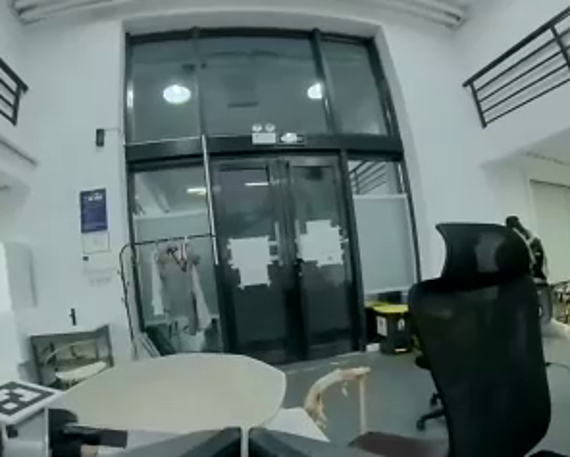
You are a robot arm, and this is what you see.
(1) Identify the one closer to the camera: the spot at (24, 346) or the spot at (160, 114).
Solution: The spot at (24, 346)
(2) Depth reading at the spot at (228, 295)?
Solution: 3.15 m
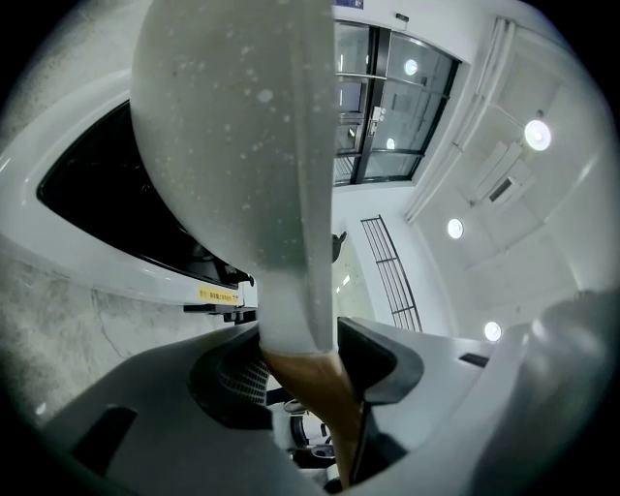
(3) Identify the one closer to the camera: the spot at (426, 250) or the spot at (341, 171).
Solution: The spot at (341, 171)
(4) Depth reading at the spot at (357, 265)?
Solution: 4.21 m
